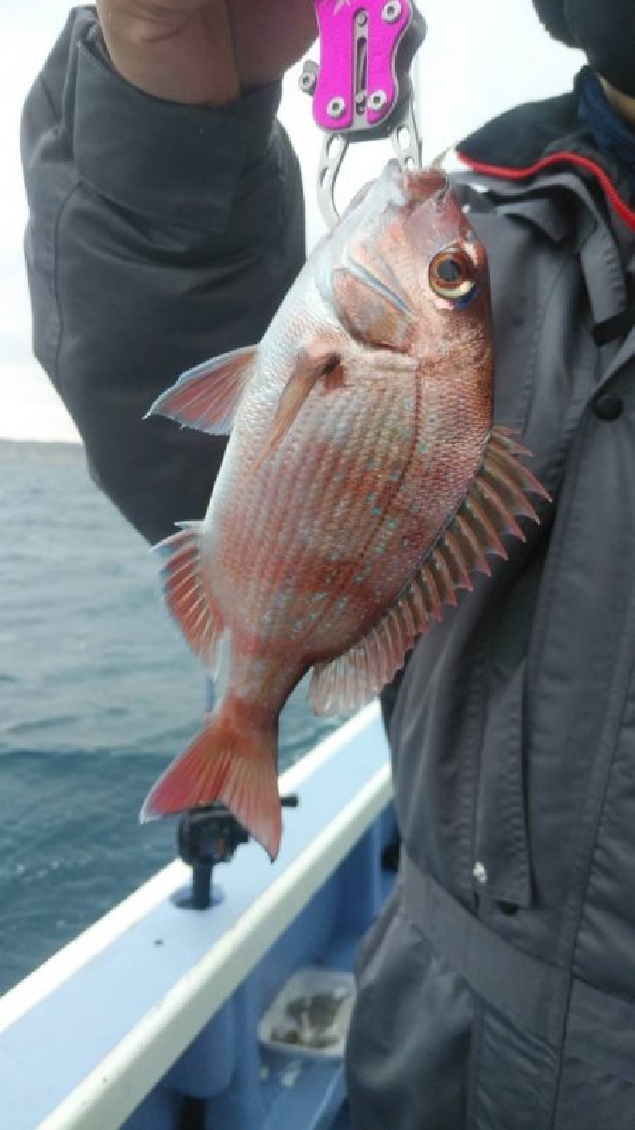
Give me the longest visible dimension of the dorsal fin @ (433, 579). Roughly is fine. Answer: 6 in
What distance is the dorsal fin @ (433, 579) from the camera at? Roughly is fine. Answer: 27 in
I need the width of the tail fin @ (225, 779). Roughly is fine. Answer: 2 in
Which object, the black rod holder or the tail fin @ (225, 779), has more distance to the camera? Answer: the black rod holder
